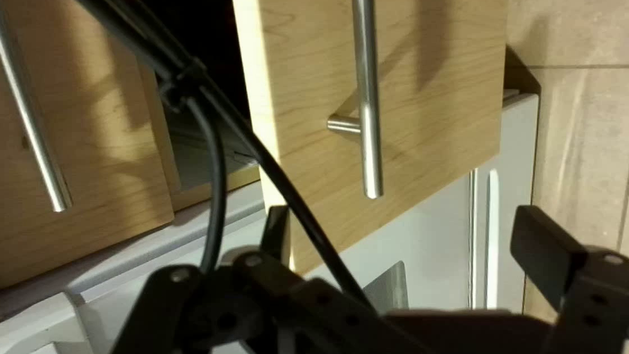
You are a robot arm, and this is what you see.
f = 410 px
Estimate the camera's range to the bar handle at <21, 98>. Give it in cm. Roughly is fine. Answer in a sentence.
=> I'd estimate 24 centimetres.
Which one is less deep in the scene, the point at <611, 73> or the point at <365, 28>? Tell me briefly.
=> the point at <365, 28>
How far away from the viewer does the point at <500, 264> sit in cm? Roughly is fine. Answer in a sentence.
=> The depth is 81 centimetres.
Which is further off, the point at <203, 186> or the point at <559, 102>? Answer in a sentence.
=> The point at <559, 102> is further away.
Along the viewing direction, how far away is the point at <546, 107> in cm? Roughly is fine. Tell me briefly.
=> Roughly 82 centimetres.
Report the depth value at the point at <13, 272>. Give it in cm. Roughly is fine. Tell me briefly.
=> About 27 centimetres from the camera.
